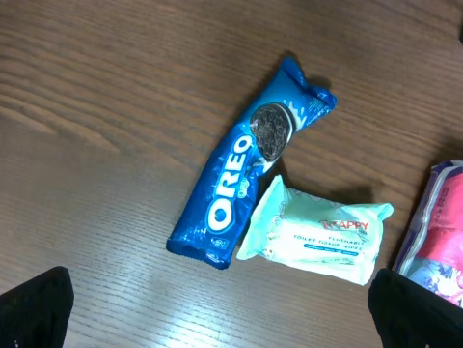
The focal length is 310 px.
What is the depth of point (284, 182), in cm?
29.5
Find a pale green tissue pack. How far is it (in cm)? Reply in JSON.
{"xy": [312, 233], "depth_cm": 26.1}
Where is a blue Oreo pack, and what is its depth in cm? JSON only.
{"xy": [292, 102], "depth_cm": 26.2}
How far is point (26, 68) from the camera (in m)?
0.285
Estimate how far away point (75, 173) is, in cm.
29.1
